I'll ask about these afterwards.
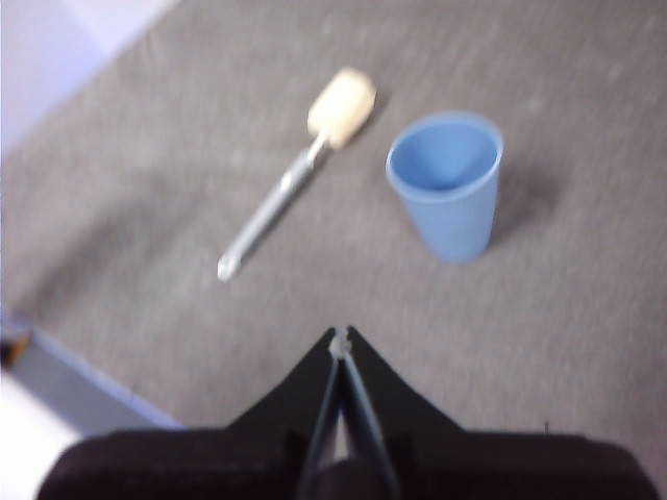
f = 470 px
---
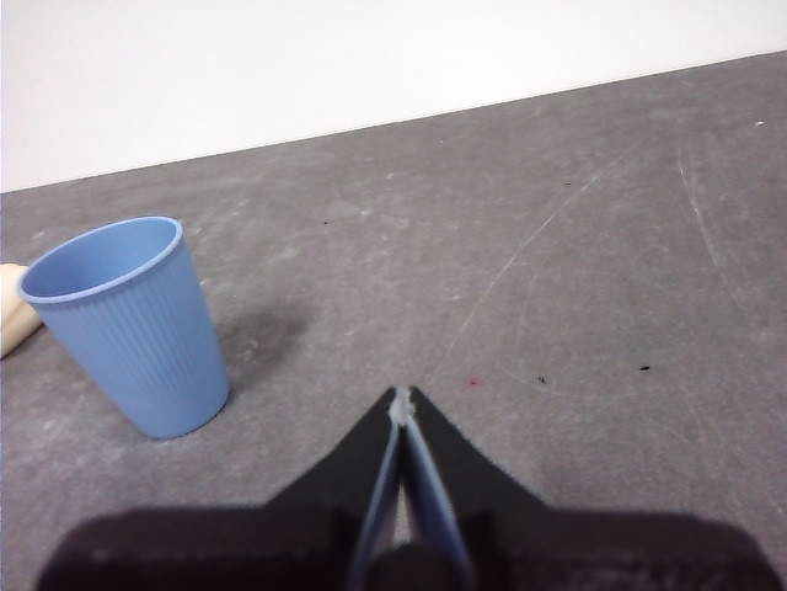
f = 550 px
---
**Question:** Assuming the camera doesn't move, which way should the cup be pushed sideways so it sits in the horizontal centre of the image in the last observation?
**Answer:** right

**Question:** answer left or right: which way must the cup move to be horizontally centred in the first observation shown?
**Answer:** left

